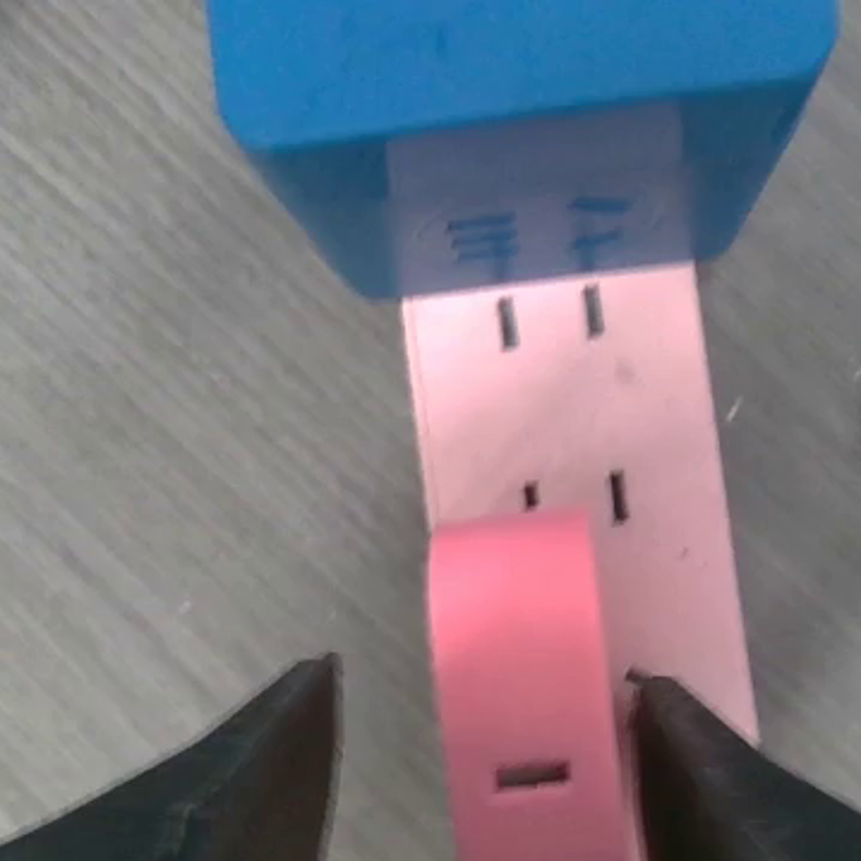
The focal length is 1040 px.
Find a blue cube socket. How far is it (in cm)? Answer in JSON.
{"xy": [495, 142], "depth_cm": 10.3}
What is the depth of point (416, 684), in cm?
18.4
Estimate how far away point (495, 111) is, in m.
0.097
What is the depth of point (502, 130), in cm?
10.0
